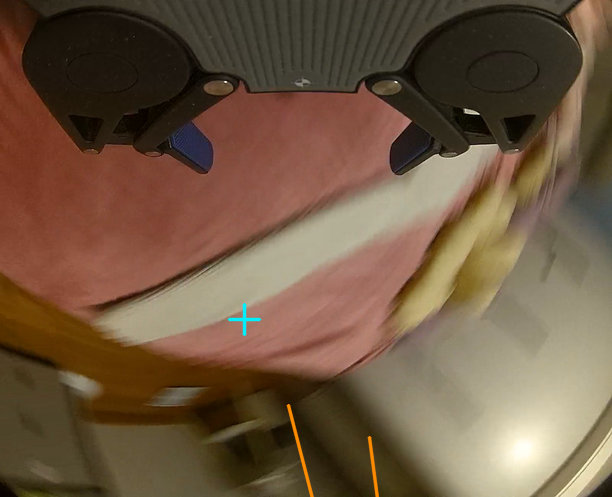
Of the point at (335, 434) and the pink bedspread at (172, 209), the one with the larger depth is the point at (335, 434).
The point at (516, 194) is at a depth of 0.8 m.
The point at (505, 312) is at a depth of 1.8 m.
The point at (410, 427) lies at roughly 1.7 m from the camera.
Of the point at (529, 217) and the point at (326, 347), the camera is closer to the point at (326, 347).
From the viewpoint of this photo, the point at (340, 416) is 3.0 m away.
